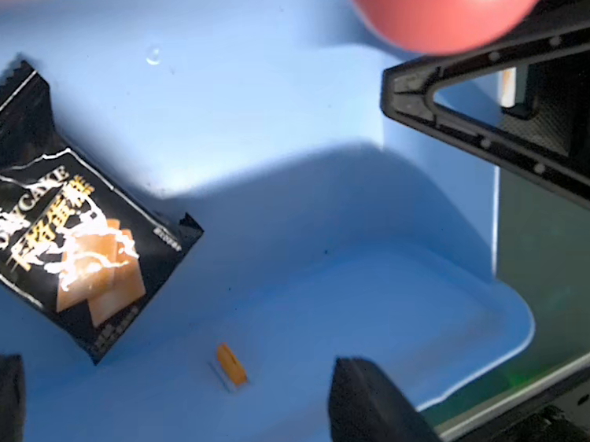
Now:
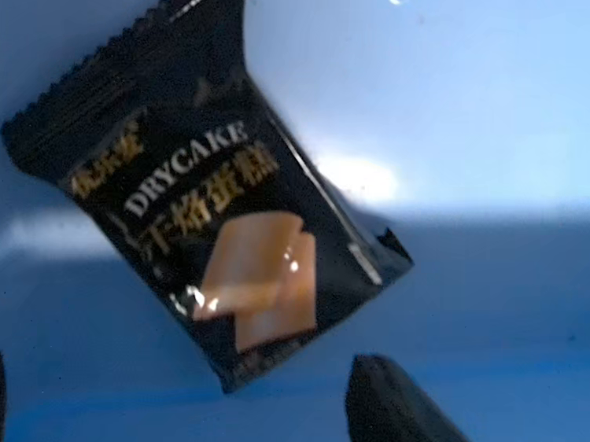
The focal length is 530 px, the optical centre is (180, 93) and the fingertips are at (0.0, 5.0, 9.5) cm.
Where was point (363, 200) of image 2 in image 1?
[160, 197]
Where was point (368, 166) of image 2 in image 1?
[159, 172]
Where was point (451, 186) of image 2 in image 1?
[215, 165]
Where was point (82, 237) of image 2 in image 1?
out of view
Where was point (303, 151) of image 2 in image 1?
[109, 176]
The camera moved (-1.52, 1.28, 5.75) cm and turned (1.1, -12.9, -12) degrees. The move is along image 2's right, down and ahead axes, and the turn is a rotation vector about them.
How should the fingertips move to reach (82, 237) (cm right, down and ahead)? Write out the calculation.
Same point in image 1: out of view, so can't triangulate
Estimated depth ≈ 15.3 cm
Right of the camera ≈ -2.8 cm
Down from the camera ≈ 3.9 cm
Offset = (right, down, depth) - fingertips = (-2.8, 3.9, 15.3) - (0.0, 5.0, 9.5) = (-2.8, -1.1, 5.8) cm
Would closing now pinch that exact spot? no
